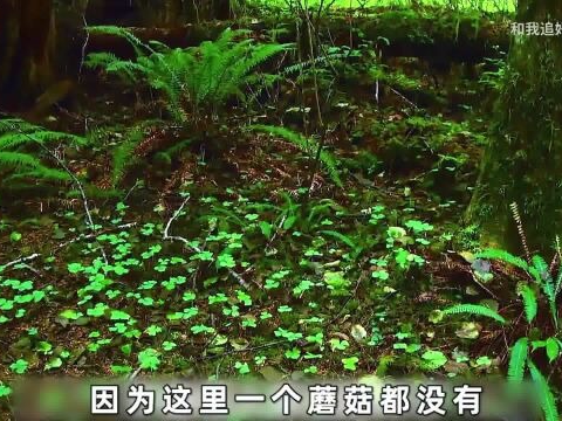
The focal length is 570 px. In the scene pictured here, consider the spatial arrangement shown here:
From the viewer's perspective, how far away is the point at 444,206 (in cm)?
377

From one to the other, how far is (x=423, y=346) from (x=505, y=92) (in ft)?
4.69

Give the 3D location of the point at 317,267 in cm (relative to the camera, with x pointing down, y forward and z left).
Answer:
(33, 336, -22)

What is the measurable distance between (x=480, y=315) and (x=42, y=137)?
330cm

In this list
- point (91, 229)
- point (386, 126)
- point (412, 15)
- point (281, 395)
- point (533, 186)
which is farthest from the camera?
point (412, 15)

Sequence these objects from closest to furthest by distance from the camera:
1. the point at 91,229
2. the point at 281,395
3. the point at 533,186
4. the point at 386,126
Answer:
the point at 281,395 → the point at 533,186 → the point at 91,229 → the point at 386,126

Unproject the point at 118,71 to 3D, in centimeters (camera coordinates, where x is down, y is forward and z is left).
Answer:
(-122, 503, 142)

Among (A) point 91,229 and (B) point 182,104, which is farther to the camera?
(B) point 182,104

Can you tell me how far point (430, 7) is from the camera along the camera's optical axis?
5.66 meters

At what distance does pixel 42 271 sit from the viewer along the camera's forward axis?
11.2ft

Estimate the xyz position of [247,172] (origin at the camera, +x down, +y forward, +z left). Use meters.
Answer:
(-0.29, 4.33, 0.25)

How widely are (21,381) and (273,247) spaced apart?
5.04 ft

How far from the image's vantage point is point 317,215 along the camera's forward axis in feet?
12.3

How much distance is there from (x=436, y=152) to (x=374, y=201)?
2.28 feet

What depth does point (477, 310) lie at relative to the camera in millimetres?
2602

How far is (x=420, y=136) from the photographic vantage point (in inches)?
174

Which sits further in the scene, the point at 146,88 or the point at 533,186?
the point at 146,88

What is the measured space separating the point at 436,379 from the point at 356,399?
1.32 feet

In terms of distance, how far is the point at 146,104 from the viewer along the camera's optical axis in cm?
518

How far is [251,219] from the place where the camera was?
374cm

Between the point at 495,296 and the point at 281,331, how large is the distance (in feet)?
3.65

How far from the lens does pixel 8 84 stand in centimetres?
504

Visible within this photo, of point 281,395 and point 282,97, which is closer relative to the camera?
point 281,395
